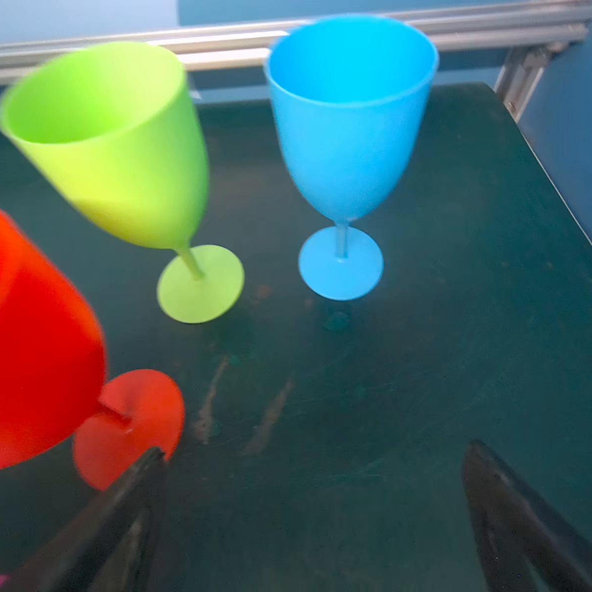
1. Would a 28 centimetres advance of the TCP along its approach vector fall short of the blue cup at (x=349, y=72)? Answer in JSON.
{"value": false}
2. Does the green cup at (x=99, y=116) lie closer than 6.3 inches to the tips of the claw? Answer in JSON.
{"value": false}
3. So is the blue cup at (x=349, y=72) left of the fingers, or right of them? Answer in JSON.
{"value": "right"}
